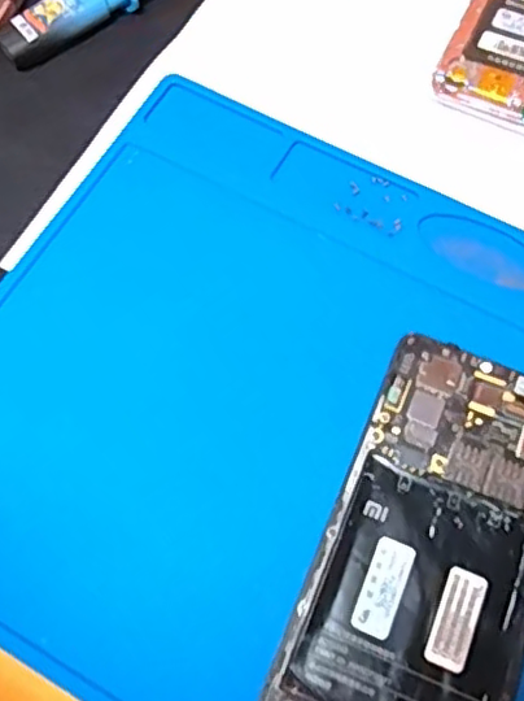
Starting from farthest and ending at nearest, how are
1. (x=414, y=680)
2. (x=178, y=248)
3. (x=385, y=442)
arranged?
1. (x=178, y=248)
2. (x=385, y=442)
3. (x=414, y=680)

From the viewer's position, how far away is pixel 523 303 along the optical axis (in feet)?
0.972

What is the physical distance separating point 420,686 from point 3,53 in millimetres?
315

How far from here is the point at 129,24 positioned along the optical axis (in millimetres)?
359

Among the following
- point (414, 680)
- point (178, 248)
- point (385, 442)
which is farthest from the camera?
point (178, 248)

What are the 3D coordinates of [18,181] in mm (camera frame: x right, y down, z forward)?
(-103, -72, 324)

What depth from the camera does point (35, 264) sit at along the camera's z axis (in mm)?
310

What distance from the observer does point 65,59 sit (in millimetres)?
353

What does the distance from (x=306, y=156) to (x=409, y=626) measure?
7.51 inches

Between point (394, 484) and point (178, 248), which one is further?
point (178, 248)

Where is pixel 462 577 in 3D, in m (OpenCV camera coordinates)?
(0.067, 0.075, 0.255)

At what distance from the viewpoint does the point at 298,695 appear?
244 millimetres

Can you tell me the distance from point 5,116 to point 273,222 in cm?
13.3

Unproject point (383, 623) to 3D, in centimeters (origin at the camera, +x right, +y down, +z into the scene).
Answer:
(4.0, 8.9, 25.1)

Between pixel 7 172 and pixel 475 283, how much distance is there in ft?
0.666

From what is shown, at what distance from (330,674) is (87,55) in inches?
11.16

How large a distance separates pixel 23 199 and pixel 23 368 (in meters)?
0.074

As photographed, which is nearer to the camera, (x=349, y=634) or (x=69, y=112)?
(x=349, y=634)

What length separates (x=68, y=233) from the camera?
31.4 centimetres

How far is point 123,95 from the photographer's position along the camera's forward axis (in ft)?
1.111

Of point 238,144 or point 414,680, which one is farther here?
point 238,144

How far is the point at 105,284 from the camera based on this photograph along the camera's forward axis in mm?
309

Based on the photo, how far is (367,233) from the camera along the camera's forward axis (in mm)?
310
